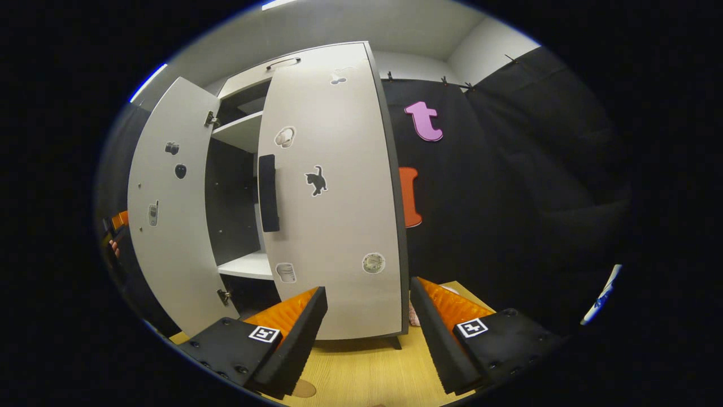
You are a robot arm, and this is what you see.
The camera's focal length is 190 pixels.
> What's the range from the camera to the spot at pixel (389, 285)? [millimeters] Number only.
306
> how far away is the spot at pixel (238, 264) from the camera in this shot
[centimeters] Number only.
42.5
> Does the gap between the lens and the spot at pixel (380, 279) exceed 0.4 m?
no
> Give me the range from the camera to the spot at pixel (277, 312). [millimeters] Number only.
91
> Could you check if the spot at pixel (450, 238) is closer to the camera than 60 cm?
no
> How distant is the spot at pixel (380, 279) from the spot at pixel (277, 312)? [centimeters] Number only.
24.3
